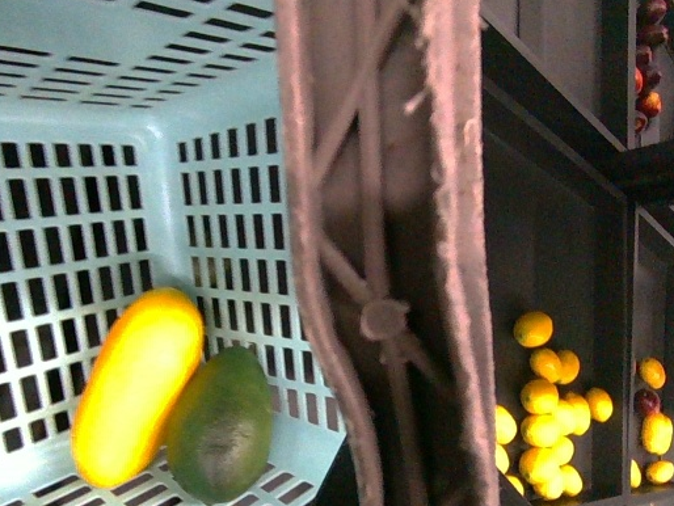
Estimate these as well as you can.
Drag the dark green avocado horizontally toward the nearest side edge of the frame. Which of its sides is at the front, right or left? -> left
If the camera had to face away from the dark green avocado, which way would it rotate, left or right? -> right
